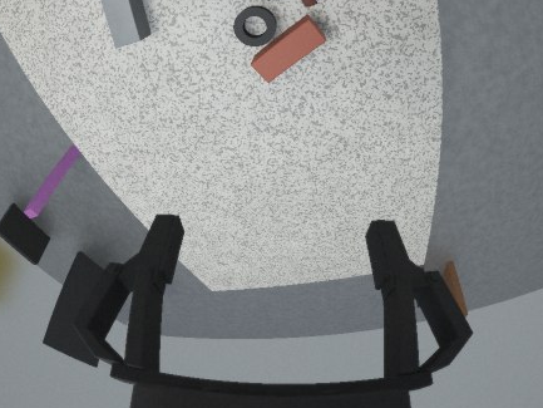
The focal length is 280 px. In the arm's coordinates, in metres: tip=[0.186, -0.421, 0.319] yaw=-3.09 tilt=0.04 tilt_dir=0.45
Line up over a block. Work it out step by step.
Block: pixel (287, 48)
Going straight down, the gripper lands at: (288, 47)
Error right in the picture ~ 0.000 m
Error up in the picture ~ -0.001 m
Picture right, in the arm's axes = (cos(yaw), sin(yaw)) = (cos(-3.09), sin(-3.09)) = (-0.999, -0.052)
Picture up, in the arm's axes = (-sin(yaw), cos(yaw)) = (0.052, -0.999)
Move = error right * picture right + error up * picture up = 0.000 * (-0.999, -0.052) + (-0.001) * (0.052, -0.999) = (0.000, 0.001) m
Target = tip + move = (0.186, -0.421) + (0.000, 0.001) = (0.186, -0.420) m
Distance to move = sqrt(0.000**2 + 0.001**2) = 0.001 m
Already lined up (within 0.02 m)? 0.001 < 0.02, so yes
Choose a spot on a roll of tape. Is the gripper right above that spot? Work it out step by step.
Roll of tape: pixel (250, 37)
Going straight down, the gripper lands at: (288, 47)
Error right in the picture ~ -0.053 m
Error up in the picture ~ 0.007 m
Picture right, in the arm's axes = (cos(yaw), sin(yaw)) = (cos(-3.09), sin(-3.09)) = (-0.999, -0.052)
Picture up, in the arm's axes = (-sin(yaw), cos(yaw)) = (0.052, -0.999)
Move = error right * picture right + error up * picture up = -0.053 * (-0.999, -0.052) + 0.007 * (0.052, -0.999) = (0.053, -0.004) m
Target = tip + move = (0.186, -0.421) + (0.053, -0.004) = (0.239, -0.425) m
Distance to move = sqrt(0.053**2 + (-0.004)**2) = 0.053 m
Lined up (within 0.02 m)? 0.053 >= 0.02, so no
